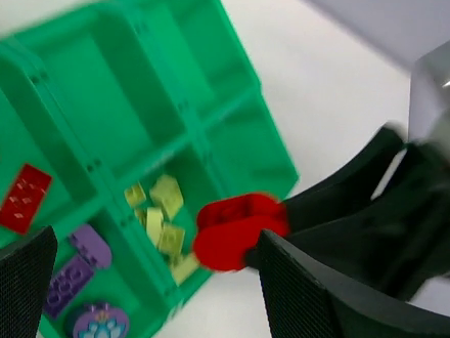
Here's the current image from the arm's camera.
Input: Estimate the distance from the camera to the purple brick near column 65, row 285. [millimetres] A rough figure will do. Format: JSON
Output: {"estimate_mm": 411}
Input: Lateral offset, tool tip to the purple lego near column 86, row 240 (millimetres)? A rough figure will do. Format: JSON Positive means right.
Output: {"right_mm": -82}
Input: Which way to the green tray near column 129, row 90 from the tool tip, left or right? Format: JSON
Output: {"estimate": "left"}
